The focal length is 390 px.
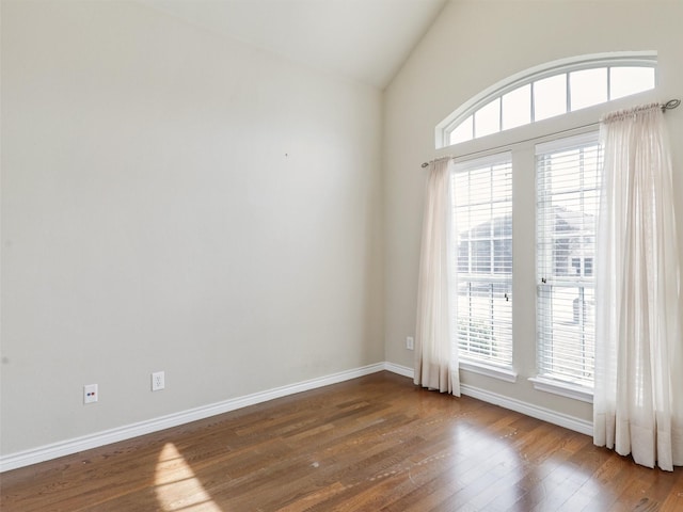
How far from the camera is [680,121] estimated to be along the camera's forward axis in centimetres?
235

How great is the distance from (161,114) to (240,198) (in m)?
0.83

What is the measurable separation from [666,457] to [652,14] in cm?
270

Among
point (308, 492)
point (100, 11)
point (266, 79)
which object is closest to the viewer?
point (308, 492)

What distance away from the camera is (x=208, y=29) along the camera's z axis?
304cm

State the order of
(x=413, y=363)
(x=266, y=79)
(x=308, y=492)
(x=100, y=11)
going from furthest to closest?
(x=413, y=363) > (x=266, y=79) > (x=100, y=11) > (x=308, y=492)

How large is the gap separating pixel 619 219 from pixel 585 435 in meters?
1.49

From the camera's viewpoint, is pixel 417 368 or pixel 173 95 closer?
pixel 173 95

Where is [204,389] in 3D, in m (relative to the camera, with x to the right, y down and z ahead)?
(-1.08, 1.05, 3.05)

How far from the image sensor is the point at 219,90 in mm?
3119

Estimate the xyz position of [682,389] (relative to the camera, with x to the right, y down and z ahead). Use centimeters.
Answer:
(199, 78, 226)

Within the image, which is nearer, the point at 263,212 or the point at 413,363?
the point at 263,212

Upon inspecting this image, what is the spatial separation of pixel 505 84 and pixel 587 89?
2.13ft

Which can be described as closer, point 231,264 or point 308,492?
point 308,492

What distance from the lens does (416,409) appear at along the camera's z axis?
318 centimetres

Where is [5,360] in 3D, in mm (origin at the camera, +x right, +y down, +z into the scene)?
(-1994, 618, 2301)

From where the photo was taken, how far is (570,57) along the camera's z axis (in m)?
2.82

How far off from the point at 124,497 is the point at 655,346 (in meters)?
3.11

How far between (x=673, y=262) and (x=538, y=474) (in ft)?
4.83

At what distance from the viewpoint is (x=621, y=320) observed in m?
2.43

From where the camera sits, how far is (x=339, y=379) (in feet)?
12.8

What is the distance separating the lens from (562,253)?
2885 millimetres

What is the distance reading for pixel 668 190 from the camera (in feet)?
7.59
